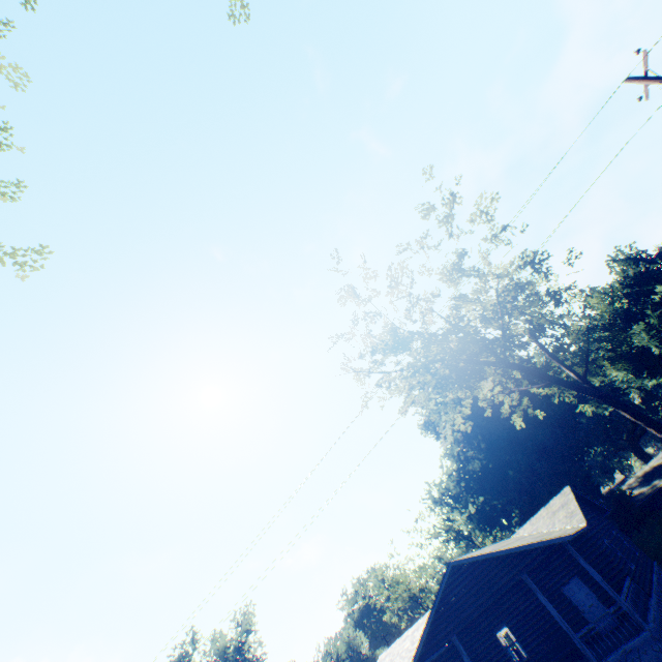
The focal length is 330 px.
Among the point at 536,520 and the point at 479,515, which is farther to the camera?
the point at 479,515

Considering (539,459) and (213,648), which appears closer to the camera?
(539,459)

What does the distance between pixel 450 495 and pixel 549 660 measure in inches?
832

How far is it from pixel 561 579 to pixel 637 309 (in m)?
53.6

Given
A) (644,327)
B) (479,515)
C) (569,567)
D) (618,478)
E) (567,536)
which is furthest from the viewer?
(618,478)

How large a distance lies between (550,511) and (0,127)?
3079 centimetres

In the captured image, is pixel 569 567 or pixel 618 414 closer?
pixel 569 567

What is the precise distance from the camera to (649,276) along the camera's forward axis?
158 ft

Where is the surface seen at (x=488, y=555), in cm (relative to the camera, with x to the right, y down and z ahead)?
(773, 1102, 1622)

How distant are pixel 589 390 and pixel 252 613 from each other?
86071 millimetres

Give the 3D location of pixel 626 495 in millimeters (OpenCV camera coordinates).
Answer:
(31171, 17414, 34938)

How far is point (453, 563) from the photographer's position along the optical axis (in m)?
17.1

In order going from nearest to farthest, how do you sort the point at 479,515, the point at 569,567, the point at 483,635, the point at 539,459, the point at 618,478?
the point at 569,567 < the point at 483,635 < the point at 539,459 < the point at 479,515 < the point at 618,478

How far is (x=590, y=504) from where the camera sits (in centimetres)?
2481

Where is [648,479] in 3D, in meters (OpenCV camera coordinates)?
(38.16, 17.87, 39.84)

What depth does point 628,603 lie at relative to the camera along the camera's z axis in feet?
44.6

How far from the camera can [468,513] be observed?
139 ft

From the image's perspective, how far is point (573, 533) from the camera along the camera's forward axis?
14656 mm

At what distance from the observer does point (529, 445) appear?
39.1m

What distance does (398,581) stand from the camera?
65.6 m

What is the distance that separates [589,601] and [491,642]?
6161 mm

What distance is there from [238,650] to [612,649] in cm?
7944

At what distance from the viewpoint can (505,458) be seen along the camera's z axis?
37312mm
